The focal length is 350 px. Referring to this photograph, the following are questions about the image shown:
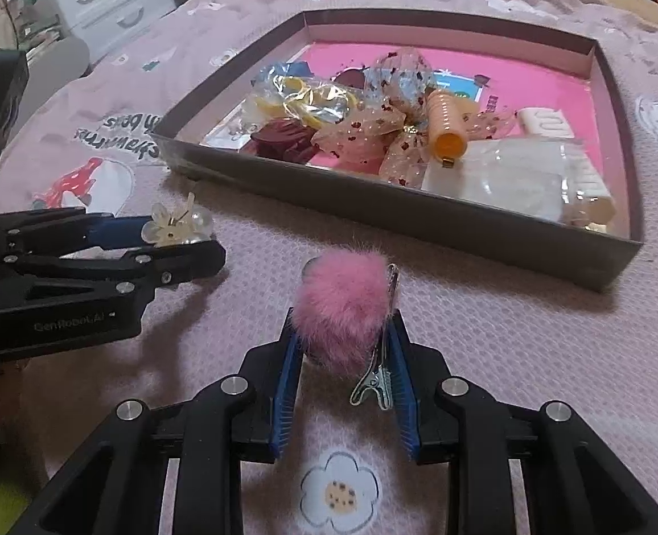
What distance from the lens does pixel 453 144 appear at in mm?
136

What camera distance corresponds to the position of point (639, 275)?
0.123 meters

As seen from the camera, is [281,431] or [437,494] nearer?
[281,431]

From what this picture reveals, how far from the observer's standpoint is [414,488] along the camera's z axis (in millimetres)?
107

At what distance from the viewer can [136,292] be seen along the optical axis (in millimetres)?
111

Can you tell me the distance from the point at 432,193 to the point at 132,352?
16.8 centimetres

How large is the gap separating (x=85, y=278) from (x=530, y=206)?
0.179 m

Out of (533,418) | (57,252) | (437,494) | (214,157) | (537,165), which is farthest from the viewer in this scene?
(214,157)

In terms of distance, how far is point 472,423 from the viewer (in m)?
0.066

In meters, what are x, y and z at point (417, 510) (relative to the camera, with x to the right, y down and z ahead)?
(0.030, 0.089, 0.101)

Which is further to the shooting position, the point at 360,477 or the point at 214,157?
the point at 214,157

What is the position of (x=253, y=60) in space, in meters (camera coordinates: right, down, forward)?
(-0.073, -0.191, 0.279)

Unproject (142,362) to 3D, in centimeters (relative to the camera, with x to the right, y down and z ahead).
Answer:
(-9.6, 5.1, 15.8)

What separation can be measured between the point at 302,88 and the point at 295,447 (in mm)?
212

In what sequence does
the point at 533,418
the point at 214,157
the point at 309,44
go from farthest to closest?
1. the point at 309,44
2. the point at 214,157
3. the point at 533,418

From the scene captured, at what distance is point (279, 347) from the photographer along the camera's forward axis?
0.096 m

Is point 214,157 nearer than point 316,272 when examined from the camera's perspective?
No

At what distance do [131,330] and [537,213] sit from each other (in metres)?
0.162

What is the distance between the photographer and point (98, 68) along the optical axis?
0.468 metres

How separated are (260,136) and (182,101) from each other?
9.4 cm

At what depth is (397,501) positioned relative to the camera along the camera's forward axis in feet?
0.346

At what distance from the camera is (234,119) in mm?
266

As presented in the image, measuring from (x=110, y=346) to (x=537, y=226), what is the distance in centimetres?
21.9
